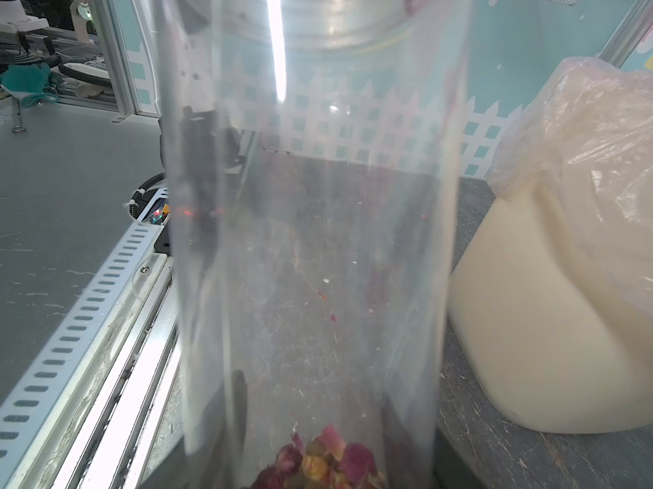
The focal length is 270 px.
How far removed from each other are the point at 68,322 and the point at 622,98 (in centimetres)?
48.7

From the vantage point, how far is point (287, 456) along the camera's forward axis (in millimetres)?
67

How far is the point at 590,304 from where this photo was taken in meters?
0.197

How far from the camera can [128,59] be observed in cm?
55.0

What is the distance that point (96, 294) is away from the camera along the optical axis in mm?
300

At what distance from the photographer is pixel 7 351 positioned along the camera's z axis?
0.807 ft

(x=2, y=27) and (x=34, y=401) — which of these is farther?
(x=2, y=27)

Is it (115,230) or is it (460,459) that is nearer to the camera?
(460,459)

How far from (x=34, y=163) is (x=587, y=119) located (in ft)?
2.304

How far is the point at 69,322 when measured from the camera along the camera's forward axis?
10.81 inches

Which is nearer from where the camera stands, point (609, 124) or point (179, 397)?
point (609, 124)

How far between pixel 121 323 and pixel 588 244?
396 mm

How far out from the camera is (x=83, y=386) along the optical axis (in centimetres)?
24.0

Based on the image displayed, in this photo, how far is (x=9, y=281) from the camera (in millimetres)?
290

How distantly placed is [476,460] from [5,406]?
41.1 centimetres

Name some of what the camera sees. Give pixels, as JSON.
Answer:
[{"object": "jar wall", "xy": [312, 254]}]

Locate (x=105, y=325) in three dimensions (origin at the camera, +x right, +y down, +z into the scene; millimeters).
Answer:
(-231, 79, 279)

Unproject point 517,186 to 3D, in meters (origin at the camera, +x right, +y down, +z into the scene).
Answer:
(0.168, -0.048, 0.247)
